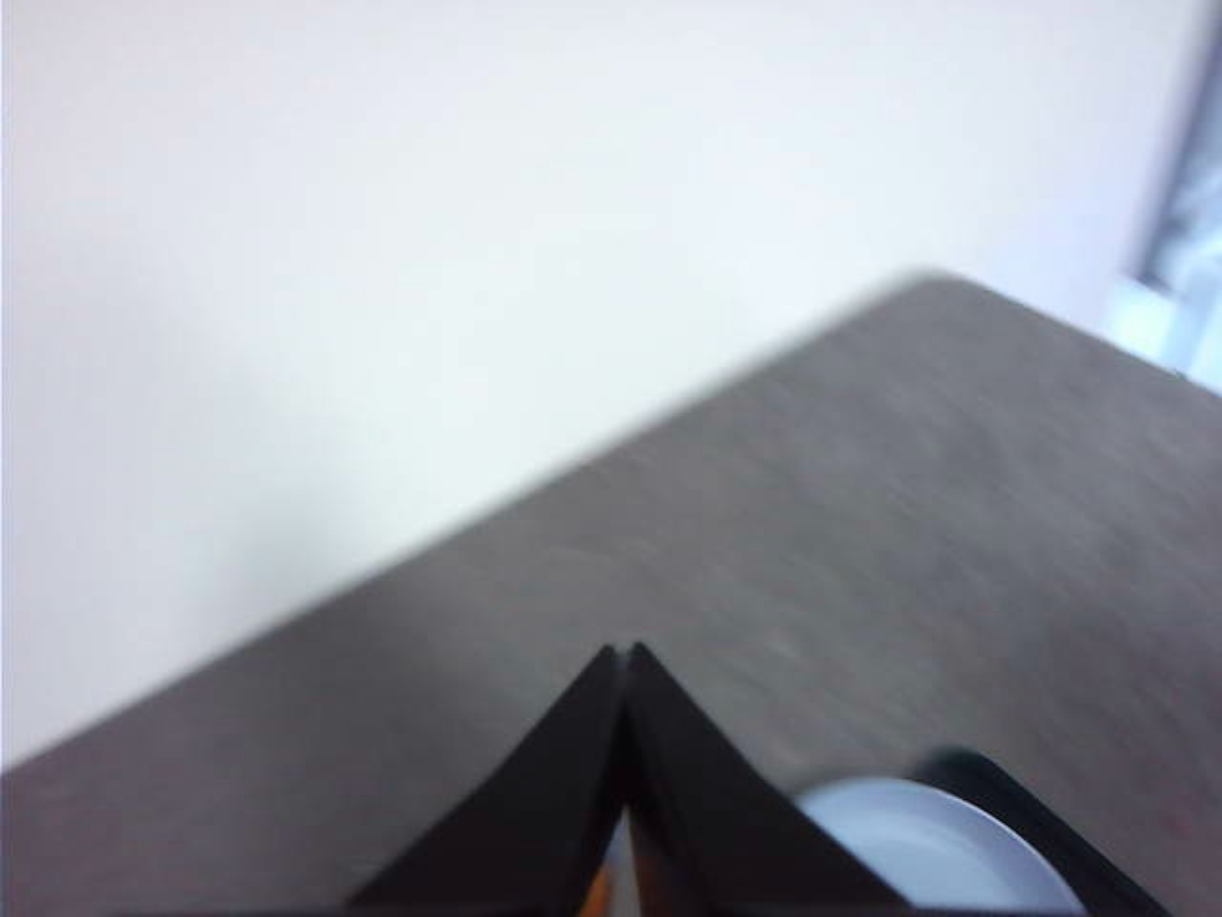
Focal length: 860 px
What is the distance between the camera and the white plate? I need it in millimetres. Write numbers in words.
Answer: Five hundred fifty-eight millimetres.
